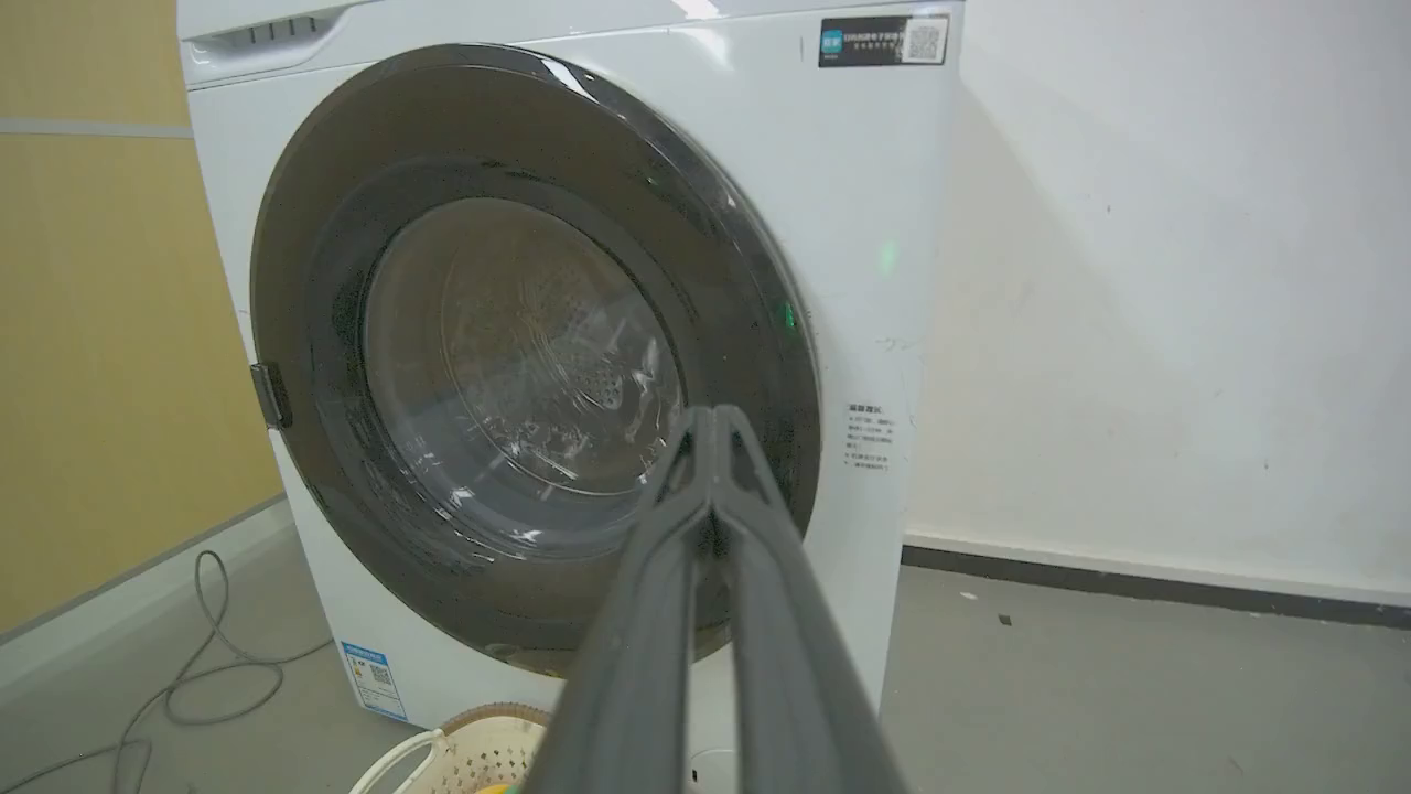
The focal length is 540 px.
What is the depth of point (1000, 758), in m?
0.632
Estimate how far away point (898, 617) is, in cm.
84.9
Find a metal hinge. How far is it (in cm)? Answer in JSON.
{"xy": [271, 393], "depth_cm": 46.9}
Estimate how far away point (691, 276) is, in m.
0.336
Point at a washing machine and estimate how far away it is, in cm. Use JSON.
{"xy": [575, 207], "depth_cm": 35.1}
